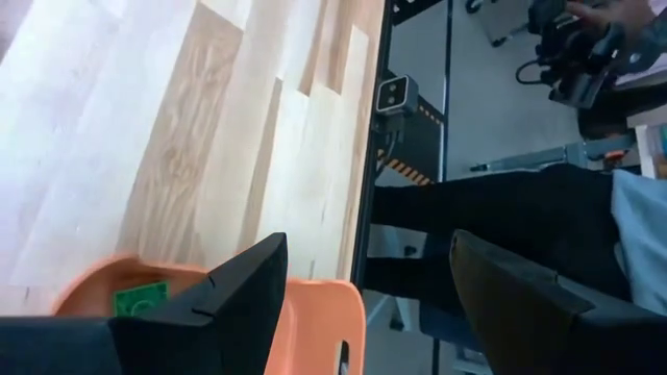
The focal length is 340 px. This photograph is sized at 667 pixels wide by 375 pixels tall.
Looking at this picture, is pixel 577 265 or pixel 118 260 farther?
pixel 577 265

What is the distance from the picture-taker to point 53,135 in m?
0.214

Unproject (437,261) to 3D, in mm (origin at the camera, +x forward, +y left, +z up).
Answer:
(874, -260, -184)

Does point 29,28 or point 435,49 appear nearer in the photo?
point 29,28

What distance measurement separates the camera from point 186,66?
0.915 ft

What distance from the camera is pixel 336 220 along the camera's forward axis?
0.374 metres

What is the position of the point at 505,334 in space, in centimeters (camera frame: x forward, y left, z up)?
(7.7, -3.9, -3.3)

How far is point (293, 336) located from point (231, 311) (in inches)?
10.58

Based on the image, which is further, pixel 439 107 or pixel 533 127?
pixel 533 127

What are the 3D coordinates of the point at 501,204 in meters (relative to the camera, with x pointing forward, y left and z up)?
(0.710, -0.348, -0.029)

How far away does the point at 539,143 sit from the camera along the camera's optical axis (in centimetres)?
351.8

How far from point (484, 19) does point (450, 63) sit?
3.091 ft

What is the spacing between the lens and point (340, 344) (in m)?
0.281

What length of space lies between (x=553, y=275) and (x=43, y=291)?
26.2 cm

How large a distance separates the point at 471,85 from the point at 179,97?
270.6 cm

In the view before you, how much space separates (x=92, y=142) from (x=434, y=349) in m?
1.882

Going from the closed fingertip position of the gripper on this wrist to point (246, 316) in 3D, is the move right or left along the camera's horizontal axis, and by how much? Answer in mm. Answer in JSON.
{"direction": "left", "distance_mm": 29}

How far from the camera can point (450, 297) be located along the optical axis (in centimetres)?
82.1

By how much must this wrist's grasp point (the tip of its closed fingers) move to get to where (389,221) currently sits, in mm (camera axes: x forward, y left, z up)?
(859, -140, -68)

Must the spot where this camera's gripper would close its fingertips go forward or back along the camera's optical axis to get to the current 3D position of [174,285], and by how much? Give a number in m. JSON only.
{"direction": "forward", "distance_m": 0.133}

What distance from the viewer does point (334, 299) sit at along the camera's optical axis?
0.280 metres

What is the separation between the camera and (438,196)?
0.849 metres

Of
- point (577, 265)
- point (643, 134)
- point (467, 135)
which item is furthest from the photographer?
point (467, 135)

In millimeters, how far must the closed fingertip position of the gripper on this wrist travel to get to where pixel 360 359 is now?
193

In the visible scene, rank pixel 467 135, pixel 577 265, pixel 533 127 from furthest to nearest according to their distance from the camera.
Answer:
1. pixel 533 127
2. pixel 467 135
3. pixel 577 265

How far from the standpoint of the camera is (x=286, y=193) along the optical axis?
333 mm

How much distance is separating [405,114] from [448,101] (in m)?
2.087
